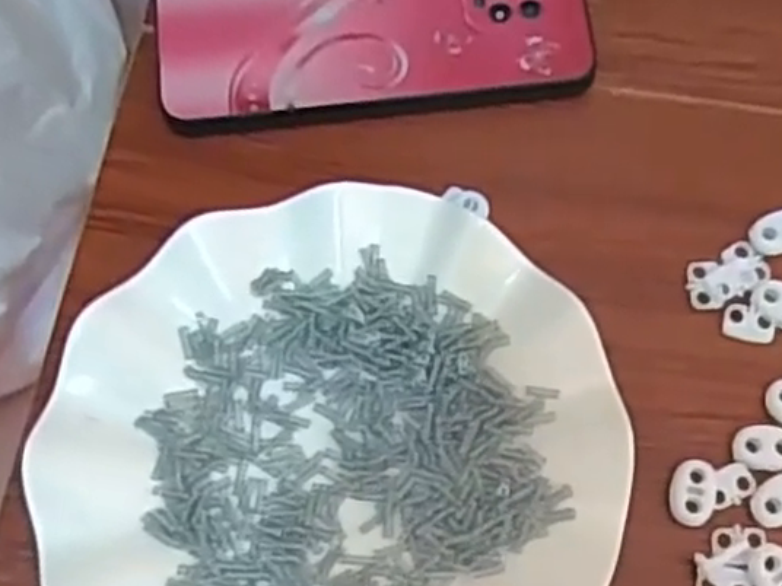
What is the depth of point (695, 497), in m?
0.333
